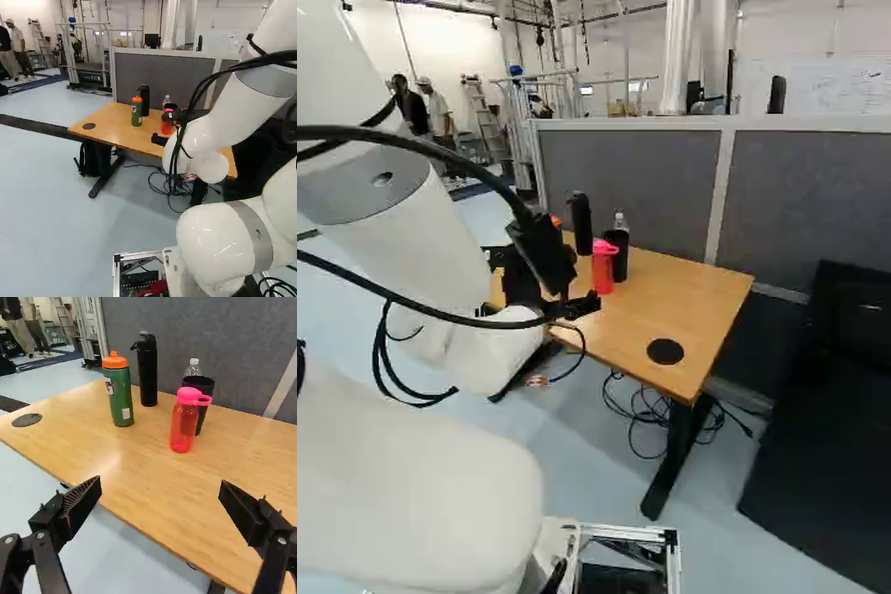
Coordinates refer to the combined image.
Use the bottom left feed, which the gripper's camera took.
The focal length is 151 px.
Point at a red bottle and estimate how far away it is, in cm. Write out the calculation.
Pixel: (184, 423)
Endpoints: (172, 448), (197, 389)
Size in the image = sqrt((197 - 172)**2 + (448 - 389)**2) = 64 px
Physical size ~ 16.9 cm
Depth = focal length * physical size / size in the image = 151 * 16.9 / 64 = 39.9 cm
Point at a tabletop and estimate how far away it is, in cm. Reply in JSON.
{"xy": [52, 422], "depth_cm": 52.8}
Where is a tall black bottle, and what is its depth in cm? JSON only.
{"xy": [147, 372], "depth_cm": 55.8}
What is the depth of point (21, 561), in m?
0.10
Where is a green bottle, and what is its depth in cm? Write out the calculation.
Pixel: (118, 394)
Endpoints: (107, 391), (130, 387)
Size in the image = sqrt((130 - 107)**2 + (391 - 387)**2) = 23 px
Physical size ~ 7.1 cm
Depth = focal length * physical size / size in the image = 151 * 7.1 / 23 = 46.6 cm
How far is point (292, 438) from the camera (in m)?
0.51
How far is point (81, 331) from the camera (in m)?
2.79
